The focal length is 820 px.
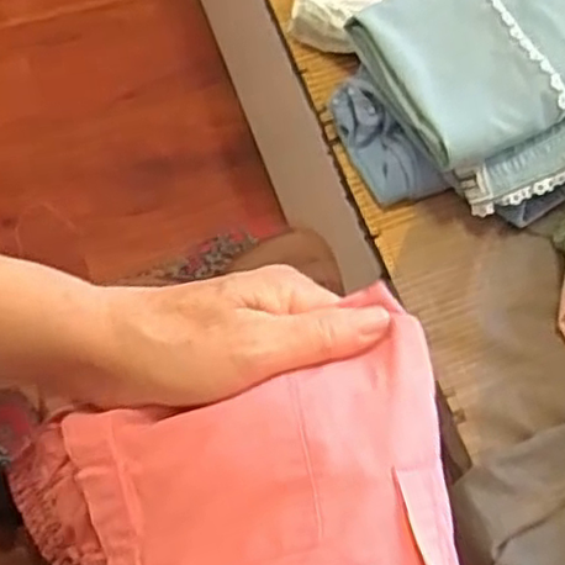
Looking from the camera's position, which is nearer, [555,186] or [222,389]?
[222,389]

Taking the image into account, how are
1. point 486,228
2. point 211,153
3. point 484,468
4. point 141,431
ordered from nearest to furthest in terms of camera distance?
point 141,431 < point 484,468 < point 486,228 < point 211,153

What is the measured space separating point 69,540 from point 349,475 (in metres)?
0.153

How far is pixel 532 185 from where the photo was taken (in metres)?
0.638

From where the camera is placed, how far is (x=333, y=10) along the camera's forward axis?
2.294ft

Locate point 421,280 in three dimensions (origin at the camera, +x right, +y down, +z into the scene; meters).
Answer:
(0.115, -0.001, 0.668)

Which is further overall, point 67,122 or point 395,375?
point 67,122

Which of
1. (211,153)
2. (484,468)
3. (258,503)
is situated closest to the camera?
(258,503)

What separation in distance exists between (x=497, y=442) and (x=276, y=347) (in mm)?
346

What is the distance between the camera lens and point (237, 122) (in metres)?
1.171

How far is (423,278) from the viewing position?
0.668 metres

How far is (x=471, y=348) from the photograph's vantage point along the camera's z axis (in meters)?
0.634

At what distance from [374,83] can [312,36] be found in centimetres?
9.3

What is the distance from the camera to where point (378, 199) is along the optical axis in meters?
0.691

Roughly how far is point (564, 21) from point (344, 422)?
1.606 feet

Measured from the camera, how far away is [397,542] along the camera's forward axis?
27.9 centimetres

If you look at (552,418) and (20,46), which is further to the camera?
(20,46)

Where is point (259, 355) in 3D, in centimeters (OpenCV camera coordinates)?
(-0.9, 2.8, 31.3)

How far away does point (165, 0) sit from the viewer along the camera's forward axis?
46.60 inches

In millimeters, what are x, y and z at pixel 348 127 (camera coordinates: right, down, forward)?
(56, -130, 689)

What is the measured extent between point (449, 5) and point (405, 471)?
0.480 m

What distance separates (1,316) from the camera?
1.061ft

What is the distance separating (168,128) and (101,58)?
0.145 metres
